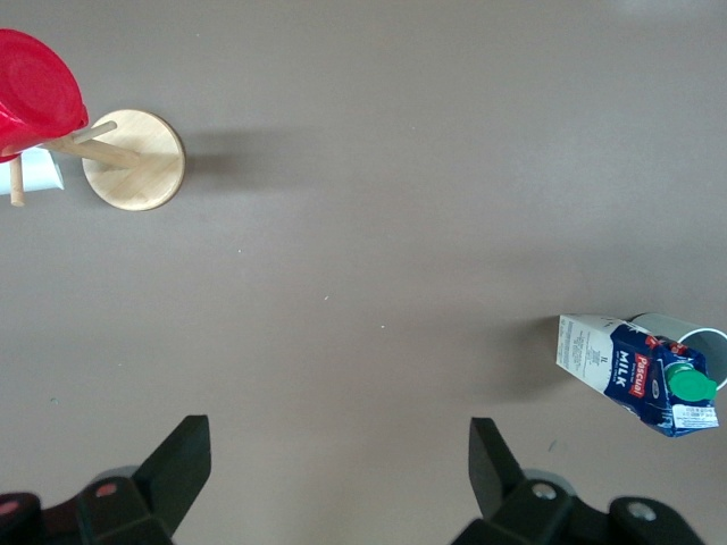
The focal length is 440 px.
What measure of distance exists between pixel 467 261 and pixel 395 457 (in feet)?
0.964

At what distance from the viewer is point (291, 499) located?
630 mm

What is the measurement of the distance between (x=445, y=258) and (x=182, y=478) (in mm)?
494

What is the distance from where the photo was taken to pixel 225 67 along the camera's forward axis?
1.803ft

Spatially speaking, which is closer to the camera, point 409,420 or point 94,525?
point 94,525

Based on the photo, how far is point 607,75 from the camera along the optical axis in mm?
562

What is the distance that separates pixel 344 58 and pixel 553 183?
315 millimetres

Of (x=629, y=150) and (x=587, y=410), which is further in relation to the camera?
(x=587, y=410)

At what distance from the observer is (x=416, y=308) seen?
596 millimetres

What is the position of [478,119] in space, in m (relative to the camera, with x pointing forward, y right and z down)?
(0.565, 0.144, -0.203)

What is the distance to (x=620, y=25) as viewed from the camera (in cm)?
55.4

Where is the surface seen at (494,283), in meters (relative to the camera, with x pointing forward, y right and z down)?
(0.594, 0.172, 0.008)

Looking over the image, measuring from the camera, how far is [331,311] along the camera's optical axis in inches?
23.39

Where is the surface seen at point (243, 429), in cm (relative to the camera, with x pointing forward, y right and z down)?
(61.4, -17.3, 21.4)

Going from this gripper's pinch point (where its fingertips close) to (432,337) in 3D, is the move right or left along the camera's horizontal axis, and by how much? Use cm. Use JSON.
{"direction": "right", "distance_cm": 9.9}

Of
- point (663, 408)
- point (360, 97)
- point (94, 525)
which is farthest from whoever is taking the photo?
point (360, 97)

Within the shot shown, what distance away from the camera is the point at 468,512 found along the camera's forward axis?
0.639m

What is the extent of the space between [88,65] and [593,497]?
0.906 meters

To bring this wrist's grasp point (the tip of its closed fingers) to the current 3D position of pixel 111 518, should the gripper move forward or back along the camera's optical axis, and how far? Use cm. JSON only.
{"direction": "back", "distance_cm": 7.0}

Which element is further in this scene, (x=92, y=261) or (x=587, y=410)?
(x=587, y=410)

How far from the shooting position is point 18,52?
0.276 metres

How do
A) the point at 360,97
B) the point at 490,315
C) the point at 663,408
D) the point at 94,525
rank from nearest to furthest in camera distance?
the point at 94,525, the point at 663,408, the point at 360,97, the point at 490,315

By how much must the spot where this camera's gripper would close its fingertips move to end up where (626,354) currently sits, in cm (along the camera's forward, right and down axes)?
(30.6, 28.9, 2.1)

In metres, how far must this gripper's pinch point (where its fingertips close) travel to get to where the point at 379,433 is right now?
0.482

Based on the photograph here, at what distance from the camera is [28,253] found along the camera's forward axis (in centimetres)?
57.5

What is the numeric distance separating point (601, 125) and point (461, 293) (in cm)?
28.4

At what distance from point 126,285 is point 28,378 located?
0.629ft
